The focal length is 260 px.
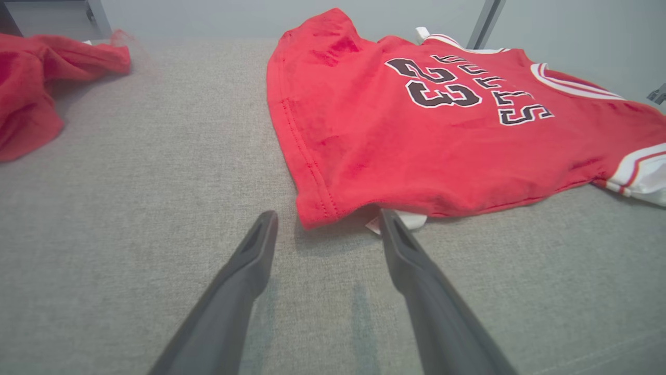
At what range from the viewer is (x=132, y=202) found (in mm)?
152

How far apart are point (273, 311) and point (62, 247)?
0.12m

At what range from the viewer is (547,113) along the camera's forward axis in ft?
0.84

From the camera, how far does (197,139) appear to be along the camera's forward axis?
19.0 cm

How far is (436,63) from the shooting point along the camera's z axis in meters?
0.32

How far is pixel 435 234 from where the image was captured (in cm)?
16.4

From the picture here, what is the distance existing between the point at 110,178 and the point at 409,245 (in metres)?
0.18

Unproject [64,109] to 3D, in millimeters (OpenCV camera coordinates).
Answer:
(-220, -60, 202)

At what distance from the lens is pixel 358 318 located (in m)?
0.13

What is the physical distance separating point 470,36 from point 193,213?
891 mm

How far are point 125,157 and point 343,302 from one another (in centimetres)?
17.2

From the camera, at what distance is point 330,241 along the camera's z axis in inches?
5.96

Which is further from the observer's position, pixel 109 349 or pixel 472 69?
pixel 472 69

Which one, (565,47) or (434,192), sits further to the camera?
(565,47)

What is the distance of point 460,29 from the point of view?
72.5 centimetres

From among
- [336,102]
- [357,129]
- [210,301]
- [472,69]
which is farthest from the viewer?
[472,69]

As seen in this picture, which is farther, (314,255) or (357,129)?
(357,129)

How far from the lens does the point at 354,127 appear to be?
0.642 ft

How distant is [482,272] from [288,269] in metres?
0.12

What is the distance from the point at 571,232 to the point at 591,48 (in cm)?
107.8

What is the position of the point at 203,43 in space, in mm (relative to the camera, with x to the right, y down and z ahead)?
(-165, -179, 328)

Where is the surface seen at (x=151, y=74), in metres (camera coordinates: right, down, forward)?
(-0.181, -0.108, 0.254)

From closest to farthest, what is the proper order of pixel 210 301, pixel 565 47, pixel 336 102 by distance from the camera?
1. pixel 210 301
2. pixel 336 102
3. pixel 565 47
